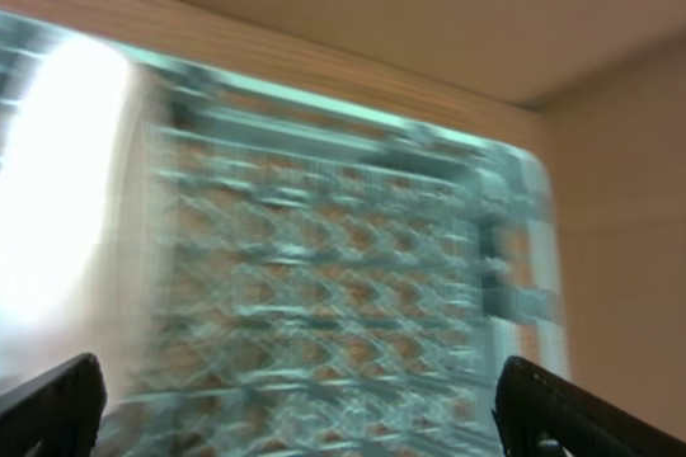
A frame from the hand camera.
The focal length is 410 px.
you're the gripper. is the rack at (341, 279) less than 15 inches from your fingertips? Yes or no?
Yes

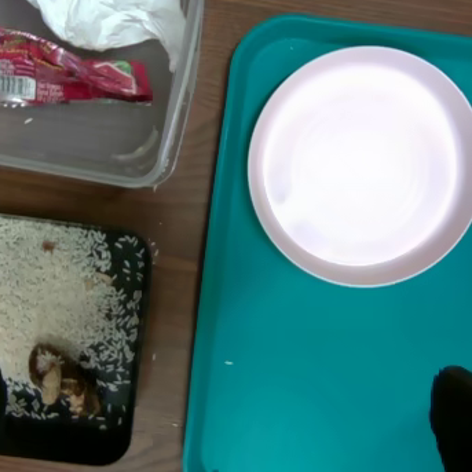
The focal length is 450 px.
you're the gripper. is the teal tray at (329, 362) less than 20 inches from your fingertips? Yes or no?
Yes

